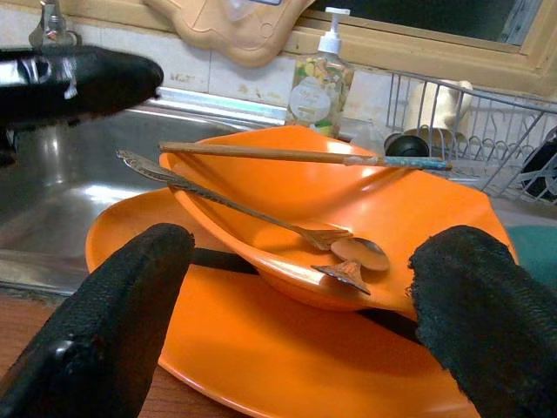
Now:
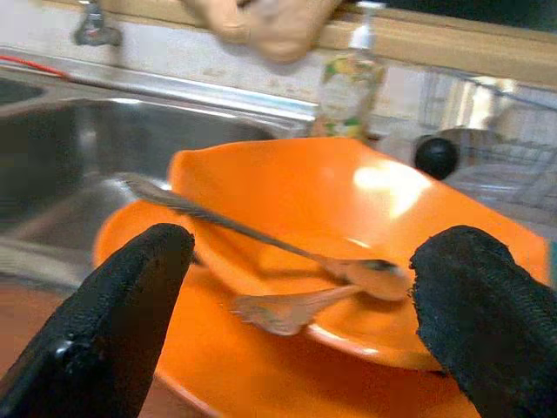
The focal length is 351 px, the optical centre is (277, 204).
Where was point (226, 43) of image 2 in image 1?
[193, 48]
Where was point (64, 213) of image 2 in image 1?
[24, 224]
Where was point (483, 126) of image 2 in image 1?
[445, 126]
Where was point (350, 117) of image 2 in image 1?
[320, 118]
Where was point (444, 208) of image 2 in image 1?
[421, 193]
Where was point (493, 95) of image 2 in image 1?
[452, 95]
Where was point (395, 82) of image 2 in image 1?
[361, 86]
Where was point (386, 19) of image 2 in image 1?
[349, 26]
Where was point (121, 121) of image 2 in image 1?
[85, 127]
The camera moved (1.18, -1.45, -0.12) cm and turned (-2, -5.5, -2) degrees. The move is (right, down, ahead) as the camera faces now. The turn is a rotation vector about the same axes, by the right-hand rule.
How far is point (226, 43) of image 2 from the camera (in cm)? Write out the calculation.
In image 1: (193, 48)
Lens distortion: small
Corrected for the turn = (193, 48) rotated by (2, 5.5, 2) degrees = (233, 34)
Disparity in y = 34 - 43 = -9 px, too small to triangulate
Estimated depth ≈ 59.4 cm
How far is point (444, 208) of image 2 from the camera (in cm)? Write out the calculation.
In image 1: (421, 193)
Lens distortion: small
Corrected for the turn = (421, 193) rotated by (2, 5.5, 2) degrees = (463, 186)
Disparity in y = 186 - 208 = -22 px
Pixels from centre = 186 - 204 = -18 px
Depth = (focal length × move down - pixels from centre × move ahead) / disparity = (351 × (-1.45) - (-18) × (-0.12)) / (-22) = (-508.95 - 2.16) / (-22) = -511.11 / (-22) = 23.2 cm
